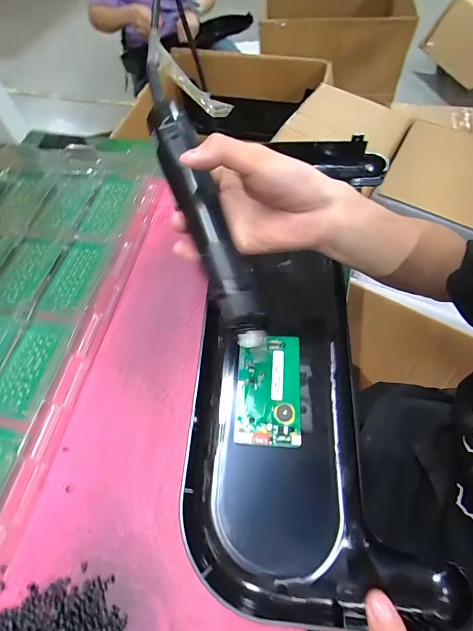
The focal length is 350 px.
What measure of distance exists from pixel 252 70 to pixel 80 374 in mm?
1151

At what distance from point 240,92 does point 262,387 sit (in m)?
1.187

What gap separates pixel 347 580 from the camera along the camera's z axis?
0.263 m

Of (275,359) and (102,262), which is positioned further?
(102,262)

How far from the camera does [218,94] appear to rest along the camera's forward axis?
1213 millimetres

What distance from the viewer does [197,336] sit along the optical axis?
37.1cm

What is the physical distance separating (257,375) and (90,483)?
18.0 centimetres

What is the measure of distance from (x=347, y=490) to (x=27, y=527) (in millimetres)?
272

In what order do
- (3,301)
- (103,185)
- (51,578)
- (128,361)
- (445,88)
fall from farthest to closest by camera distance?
(445,88), (103,185), (3,301), (128,361), (51,578)

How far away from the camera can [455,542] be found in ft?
1.184

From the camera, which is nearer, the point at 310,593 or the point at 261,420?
the point at 310,593

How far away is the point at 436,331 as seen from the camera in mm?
671

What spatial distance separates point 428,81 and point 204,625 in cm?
240.1

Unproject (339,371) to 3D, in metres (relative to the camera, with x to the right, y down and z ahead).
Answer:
(0.100, 0.055, 0.338)

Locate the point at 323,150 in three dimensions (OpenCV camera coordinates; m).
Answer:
(0.116, -0.221, 0.466)

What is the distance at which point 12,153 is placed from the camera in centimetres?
55.7

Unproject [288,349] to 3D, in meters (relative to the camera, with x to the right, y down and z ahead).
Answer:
(0.053, 0.035, 0.354)

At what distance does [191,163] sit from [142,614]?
1.112ft

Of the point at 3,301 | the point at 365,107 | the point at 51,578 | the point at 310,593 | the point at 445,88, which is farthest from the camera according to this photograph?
the point at 445,88

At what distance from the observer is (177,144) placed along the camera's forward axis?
290 millimetres

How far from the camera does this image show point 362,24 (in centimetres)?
117.9

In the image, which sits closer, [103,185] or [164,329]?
[164,329]

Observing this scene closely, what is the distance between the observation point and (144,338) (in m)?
0.378
